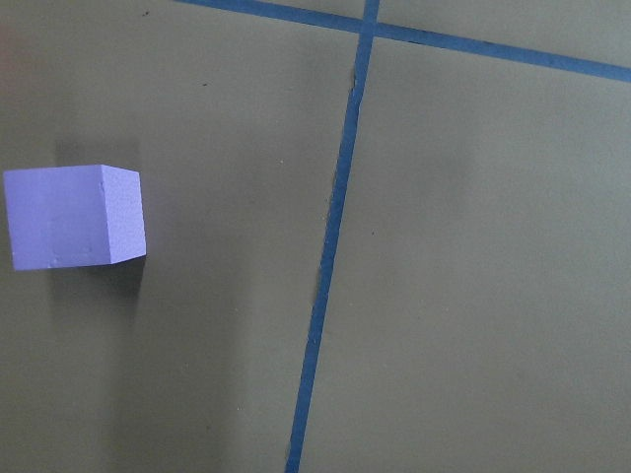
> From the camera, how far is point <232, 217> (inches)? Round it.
13 in
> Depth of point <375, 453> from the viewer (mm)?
347 mm
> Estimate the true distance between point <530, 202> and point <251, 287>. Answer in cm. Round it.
22 cm
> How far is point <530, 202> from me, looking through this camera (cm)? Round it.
34 cm
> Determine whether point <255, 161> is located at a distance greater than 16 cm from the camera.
yes
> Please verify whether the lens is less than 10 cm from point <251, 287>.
no
